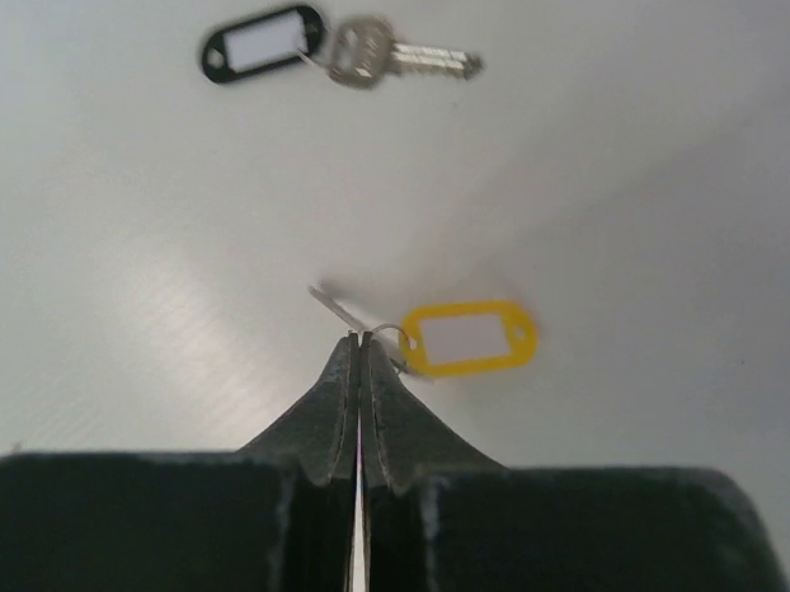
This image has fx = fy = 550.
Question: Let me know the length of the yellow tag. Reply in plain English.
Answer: Probably 1.8 inches.

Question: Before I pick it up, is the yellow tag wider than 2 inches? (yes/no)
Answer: no

